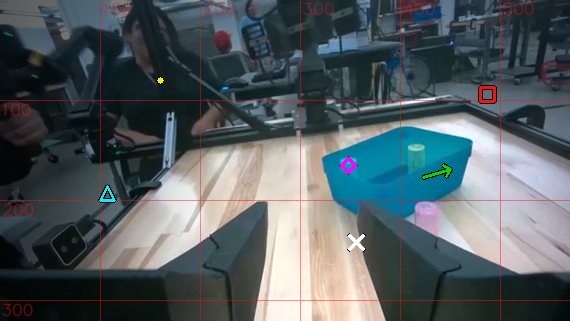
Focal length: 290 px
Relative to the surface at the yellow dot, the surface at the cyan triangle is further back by 164.9 centimetres.
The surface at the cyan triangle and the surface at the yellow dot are 207.1 centimetres apart.
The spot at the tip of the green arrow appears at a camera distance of 37.1 centimetres.
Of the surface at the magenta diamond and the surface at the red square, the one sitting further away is the surface at the red square.
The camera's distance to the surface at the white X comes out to 34.8 centimetres.
